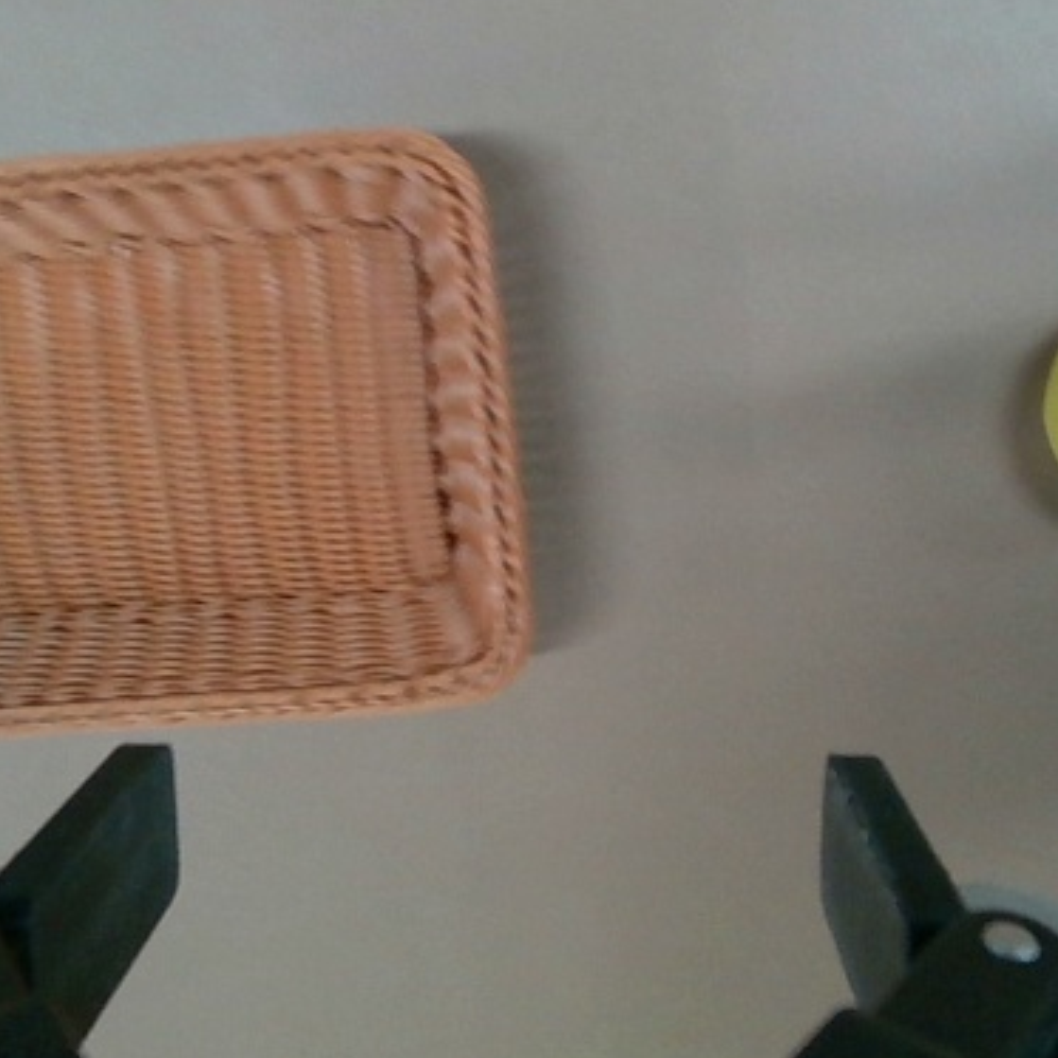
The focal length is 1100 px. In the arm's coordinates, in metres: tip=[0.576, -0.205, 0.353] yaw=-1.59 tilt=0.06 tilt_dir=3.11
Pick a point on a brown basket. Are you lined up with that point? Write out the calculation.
Brown basket: pixel (112, 441)
Spot straight below the gripper: (549, 415)
Error right in the picture ≈ -0.208 m
Error up in the picture ≈ -0.008 m
Picture right, in the arm's axes = (cos(yaw), sin(yaw)) = (cos(-1.59), sin(-1.59)) = (-0.019, -1.000)
Picture up, in the arm's axes = (-sin(yaw), cos(yaw)) = (1.000, -0.019)
Move = error right · picture right + error up · picture up = -0.208 · (-0.019, -1.000) + (-0.008) · (1.000, -0.019) = (-0.004, 0.208) m
Goal = tip + move = (0.576, -0.205) + (-0.004, 0.208) = (0.572, 0.003) m
Distance to move = √((-0.004)² + 0.208²) = 0.208 m
Lined up (within 0.02 m)? 0.208 ≥ 0.02, so no
